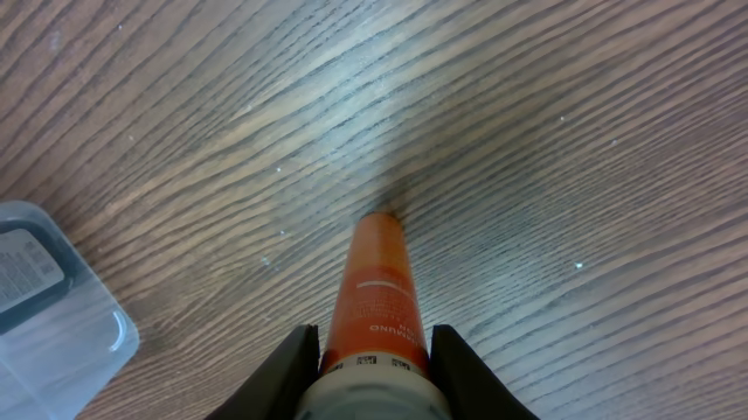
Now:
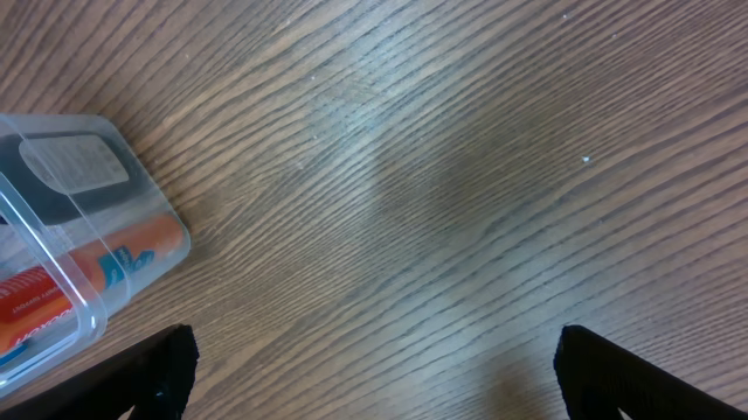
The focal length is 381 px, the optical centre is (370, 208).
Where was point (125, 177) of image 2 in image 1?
[59, 277]
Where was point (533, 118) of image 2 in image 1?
[524, 222]
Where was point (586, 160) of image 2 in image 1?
[579, 266]
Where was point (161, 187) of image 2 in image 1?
[105, 278]
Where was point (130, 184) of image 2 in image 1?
[65, 281]
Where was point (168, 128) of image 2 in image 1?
[112, 216]
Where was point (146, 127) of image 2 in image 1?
[86, 213]
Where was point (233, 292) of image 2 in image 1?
[193, 385]
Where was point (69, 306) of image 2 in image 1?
out of view
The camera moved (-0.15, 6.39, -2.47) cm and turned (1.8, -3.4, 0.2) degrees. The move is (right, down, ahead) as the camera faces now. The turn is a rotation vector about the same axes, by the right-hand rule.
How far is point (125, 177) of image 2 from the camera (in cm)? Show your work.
Match in image 1: (59, 277)
Lens distortion: small
With the camera's turn undone = (59, 277) rotated by (-1.8, 3.4, -0.2) degrees = (94, 287)
Parallax in y = 287 − 177 = 110 px
Pixels from centre = 287 − 208 = 79 px
Depth = (focal length × move down − pixels from centre × move ahead) ÷ parallax = (381 × 6.39 − 79 × (-2.47)) ÷ 110 = (2434.59 − (-195.13)) ÷ 110 = 2629.72 ÷ 110 = 23.9 cm
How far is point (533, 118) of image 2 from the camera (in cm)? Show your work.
Match in image 1: (524, 222)
Lens distortion: small
With the camera's turn undone = (524, 222) rotated by (-1.8, 3.4, -0.2) degrees = (551, 234)
Parallax in y = 234 − 118 = 116 px
Pixels from centre = 234 − 208 = 26 px
Depth = (focal length × move down − pixels from centre × move ahead) ÷ parallax = (381 × 6.39 − 26 × (-2.47)) ÷ 116 = (2434.59 − (-64.22)) ÷ 116 = 2498.81 ÷ 116 = 21.5 cm
